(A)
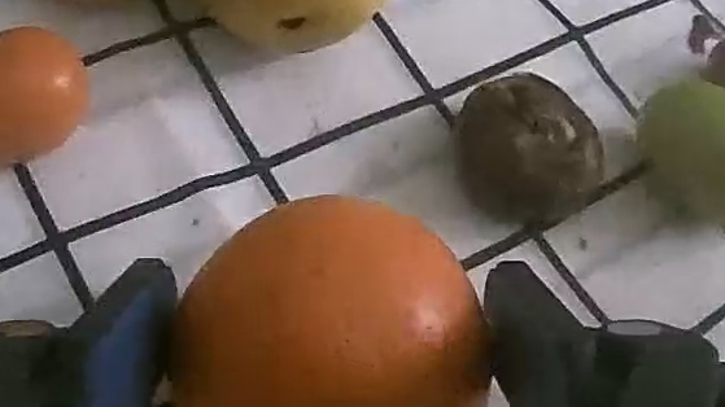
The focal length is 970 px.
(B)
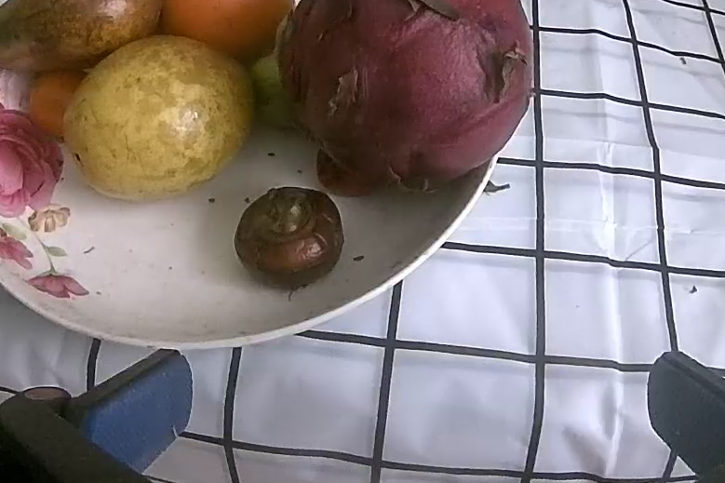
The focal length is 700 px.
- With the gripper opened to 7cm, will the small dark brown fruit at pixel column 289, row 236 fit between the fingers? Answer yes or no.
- yes
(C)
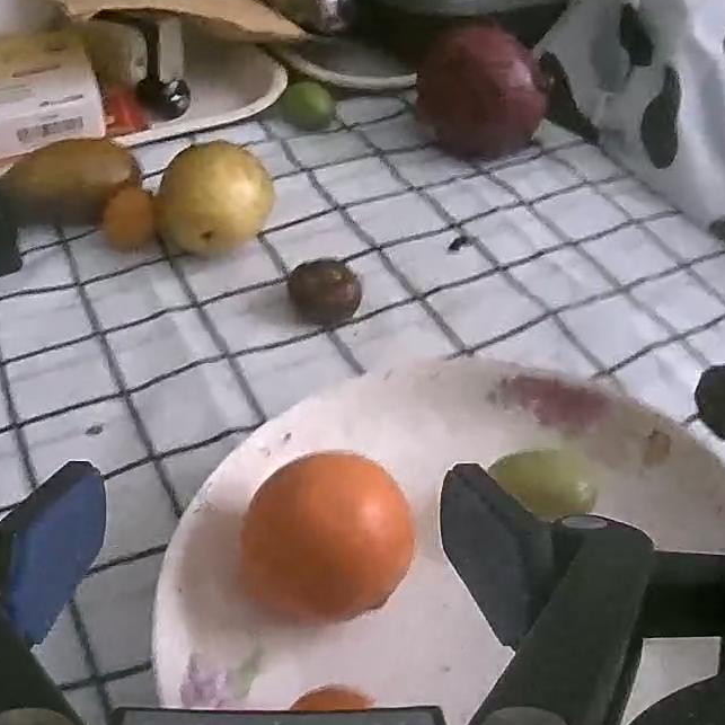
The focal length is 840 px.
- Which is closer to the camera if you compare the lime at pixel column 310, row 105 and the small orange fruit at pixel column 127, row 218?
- the small orange fruit
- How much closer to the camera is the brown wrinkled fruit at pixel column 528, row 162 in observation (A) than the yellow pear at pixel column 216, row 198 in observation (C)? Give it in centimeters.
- 18.2cm
